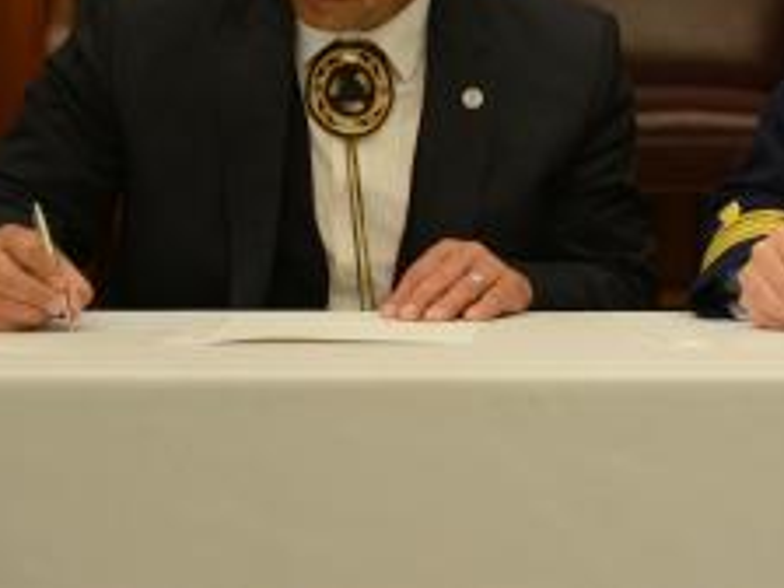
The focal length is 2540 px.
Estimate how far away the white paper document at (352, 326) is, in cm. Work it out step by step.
Edge pixels: (197, 333), (477, 332)
Real size ~ 23.5 cm
Size in the image = sqrt((477 - 197)**2 + (333 - 332)**2) = 280 px
Depth = focal length * real size / size in the image = 2540 * 23.5 / 280 = 213.2 cm
